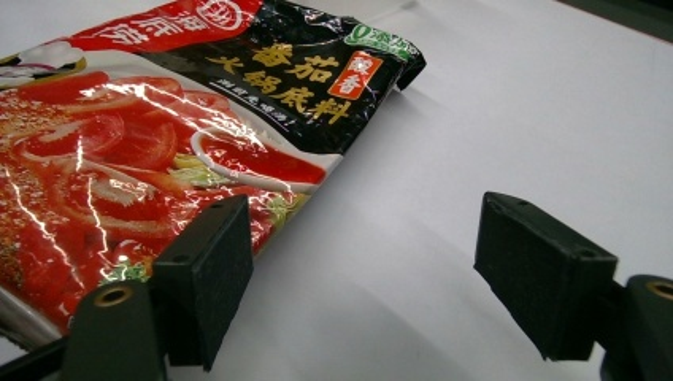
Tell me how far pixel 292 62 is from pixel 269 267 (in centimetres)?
11.0

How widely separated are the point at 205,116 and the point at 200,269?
89mm

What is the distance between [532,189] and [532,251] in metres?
0.116

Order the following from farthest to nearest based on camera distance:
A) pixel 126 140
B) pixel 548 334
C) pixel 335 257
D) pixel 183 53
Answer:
pixel 183 53
pixel 335 257
pixel 126 140
pixel 548 334

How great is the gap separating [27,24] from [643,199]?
378 mm

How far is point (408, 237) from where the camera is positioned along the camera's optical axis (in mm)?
148

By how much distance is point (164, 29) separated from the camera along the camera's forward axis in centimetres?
17.1

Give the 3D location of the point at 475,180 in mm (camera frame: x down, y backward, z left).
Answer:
(-5, -175, -71)

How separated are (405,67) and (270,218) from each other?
120mm

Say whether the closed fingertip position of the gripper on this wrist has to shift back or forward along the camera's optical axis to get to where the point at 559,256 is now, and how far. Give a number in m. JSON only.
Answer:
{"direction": "back", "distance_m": 0.044}

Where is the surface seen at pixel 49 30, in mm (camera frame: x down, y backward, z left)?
(-102, -218, 182)

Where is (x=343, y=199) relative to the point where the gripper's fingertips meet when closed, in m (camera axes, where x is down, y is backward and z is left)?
(-0.003, -0.045, 0.005)

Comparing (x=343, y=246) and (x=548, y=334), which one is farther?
(x=343, y=246)

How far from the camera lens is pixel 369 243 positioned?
0.143 metres

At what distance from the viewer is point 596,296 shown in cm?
6.7

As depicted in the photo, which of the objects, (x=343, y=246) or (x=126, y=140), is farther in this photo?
(x=343, y=246)

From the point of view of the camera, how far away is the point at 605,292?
6.7 centimetres

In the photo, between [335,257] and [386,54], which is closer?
[335,257]

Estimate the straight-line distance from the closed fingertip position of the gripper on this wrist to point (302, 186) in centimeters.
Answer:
2.7

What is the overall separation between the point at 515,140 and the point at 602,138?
6.2 centimetres

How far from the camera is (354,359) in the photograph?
0.114 m

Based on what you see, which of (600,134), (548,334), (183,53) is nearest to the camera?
(548,334)

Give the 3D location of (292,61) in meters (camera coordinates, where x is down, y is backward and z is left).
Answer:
(-0.069, -0.185, 0.023)

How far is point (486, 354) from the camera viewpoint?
0.392 ft

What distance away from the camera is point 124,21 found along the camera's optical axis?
0.542 ft

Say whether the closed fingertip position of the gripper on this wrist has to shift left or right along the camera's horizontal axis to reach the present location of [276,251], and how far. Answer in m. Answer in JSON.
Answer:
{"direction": "left", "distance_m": 0.032}

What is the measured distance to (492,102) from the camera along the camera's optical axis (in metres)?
0.224
